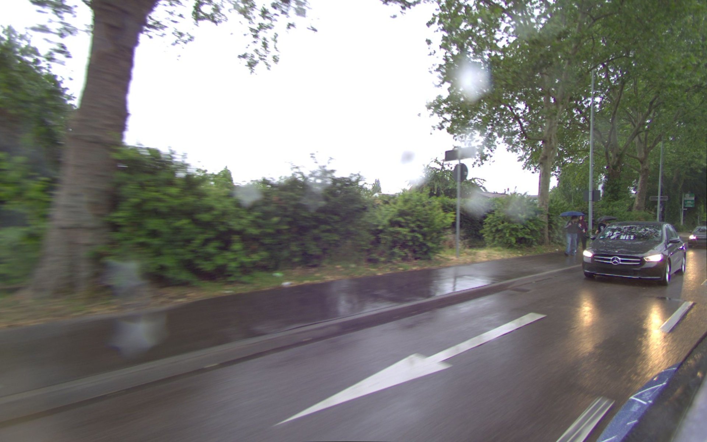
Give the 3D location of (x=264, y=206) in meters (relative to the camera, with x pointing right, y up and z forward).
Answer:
(-1.76, 0.21, 7.62)

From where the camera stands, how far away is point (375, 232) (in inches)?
391

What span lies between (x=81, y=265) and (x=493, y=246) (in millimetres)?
13830

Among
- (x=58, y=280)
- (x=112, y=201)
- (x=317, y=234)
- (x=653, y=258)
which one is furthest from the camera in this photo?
(x=653, y=258)

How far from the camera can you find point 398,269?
9.25 m

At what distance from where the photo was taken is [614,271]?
29.9 ft

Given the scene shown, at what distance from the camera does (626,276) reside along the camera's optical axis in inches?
356

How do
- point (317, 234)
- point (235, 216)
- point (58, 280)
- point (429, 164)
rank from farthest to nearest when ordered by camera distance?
point (429, 164)
point (317, 234)
point (235, 216)
point (58, 280)

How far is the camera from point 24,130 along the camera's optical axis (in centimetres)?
860

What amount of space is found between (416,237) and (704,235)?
23.2m

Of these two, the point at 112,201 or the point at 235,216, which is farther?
the point at 235,216

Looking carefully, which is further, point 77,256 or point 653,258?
point 653,258

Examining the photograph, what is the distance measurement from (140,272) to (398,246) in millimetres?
6817

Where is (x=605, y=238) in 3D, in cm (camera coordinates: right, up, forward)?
(708, -59, 1006)

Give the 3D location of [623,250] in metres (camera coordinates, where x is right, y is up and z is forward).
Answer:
(6.82, -0.80, 9.07)

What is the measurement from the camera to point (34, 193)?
5610 millimetres

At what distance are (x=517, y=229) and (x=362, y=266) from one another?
28.9ft

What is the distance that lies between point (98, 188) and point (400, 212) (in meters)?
7.03

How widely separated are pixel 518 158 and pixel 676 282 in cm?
1826

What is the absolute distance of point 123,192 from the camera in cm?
522

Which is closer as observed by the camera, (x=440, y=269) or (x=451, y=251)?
(x=440, y=269)

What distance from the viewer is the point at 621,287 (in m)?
8.60

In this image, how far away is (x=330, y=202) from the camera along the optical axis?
28.2 ft
